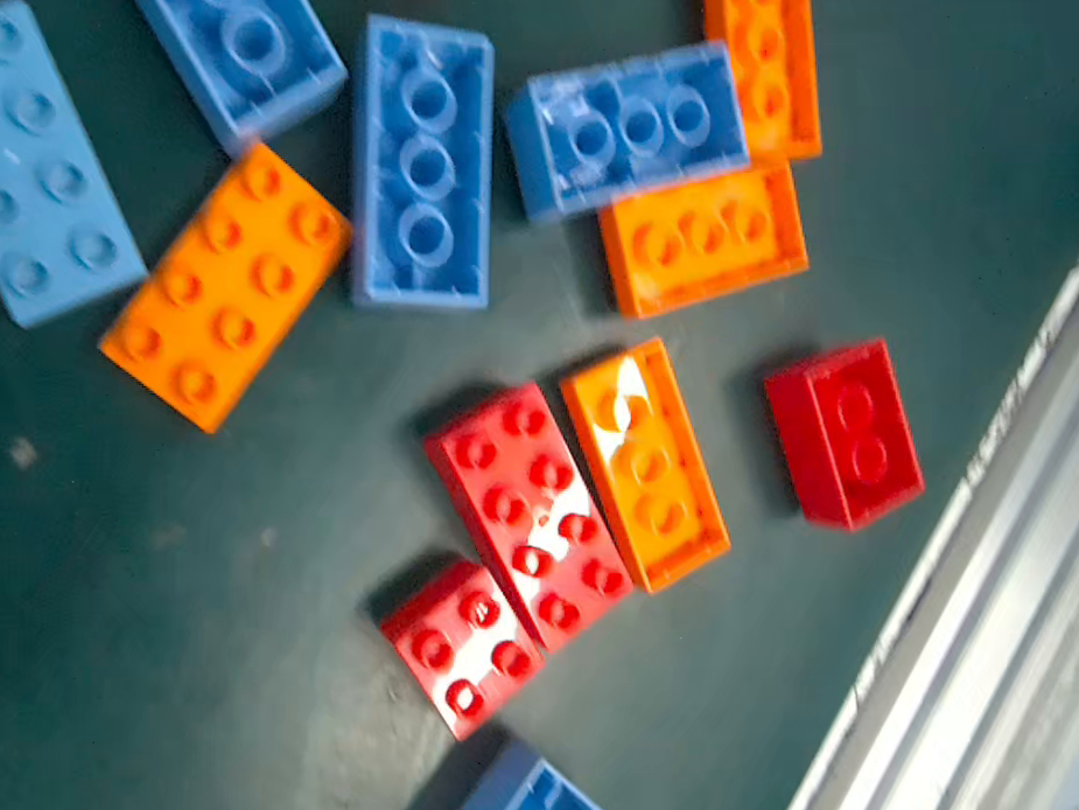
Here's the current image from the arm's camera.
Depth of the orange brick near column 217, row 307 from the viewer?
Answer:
I'd estimate 7.8 inches.
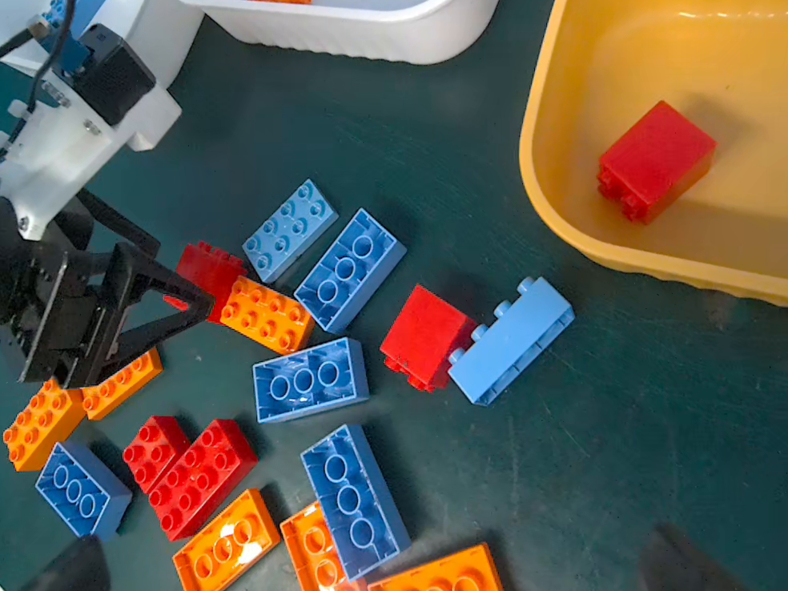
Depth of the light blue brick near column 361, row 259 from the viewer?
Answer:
I'd estimate 12.6 inches.
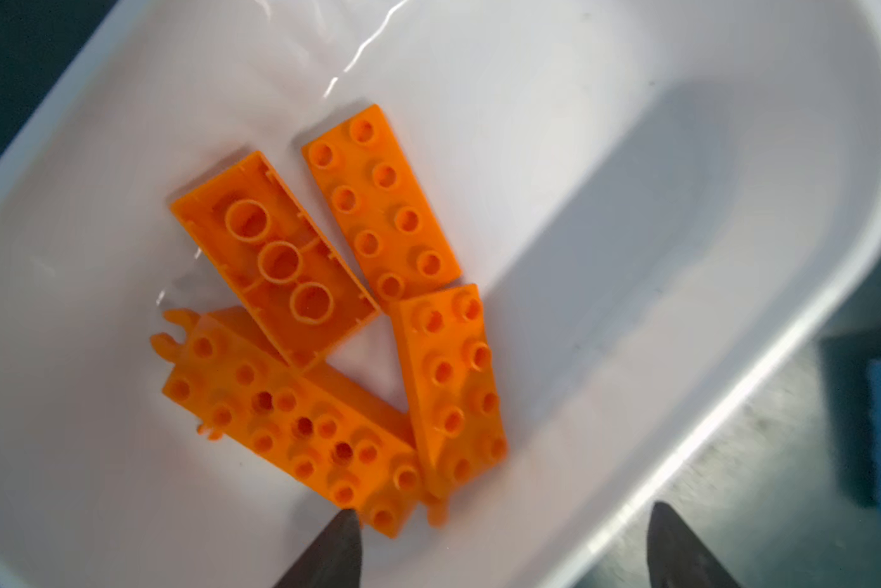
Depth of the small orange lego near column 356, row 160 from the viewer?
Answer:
I'd estimate 5.7 inches.
